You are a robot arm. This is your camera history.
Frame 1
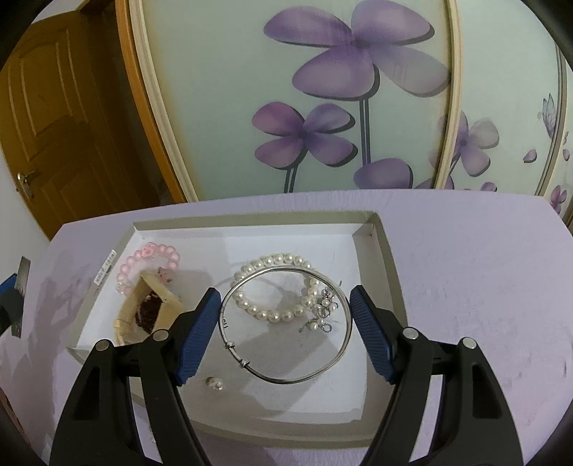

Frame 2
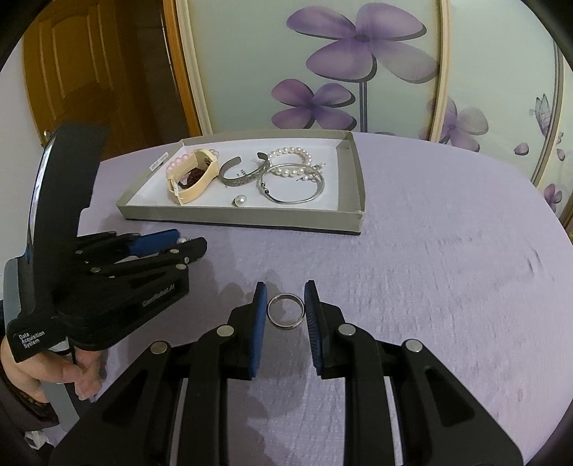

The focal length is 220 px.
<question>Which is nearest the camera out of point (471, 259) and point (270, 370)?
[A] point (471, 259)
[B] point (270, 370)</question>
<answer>[B]</answer>
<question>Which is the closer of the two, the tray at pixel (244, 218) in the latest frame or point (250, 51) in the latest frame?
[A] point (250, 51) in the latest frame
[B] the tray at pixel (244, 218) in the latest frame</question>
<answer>[B]</answer>
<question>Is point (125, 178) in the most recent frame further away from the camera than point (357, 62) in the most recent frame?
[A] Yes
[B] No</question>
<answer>[B]</answer>
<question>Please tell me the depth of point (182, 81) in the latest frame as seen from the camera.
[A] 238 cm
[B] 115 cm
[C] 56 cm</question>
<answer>[C]</answer>
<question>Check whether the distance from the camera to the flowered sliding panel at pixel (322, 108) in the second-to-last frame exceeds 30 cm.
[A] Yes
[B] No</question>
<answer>[A]</answer>
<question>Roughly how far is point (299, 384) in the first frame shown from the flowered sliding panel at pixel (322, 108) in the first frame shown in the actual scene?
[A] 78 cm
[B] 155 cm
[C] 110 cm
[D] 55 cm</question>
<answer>[D]</answer>
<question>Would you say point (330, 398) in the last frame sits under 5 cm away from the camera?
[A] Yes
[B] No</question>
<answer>[B]</answer>
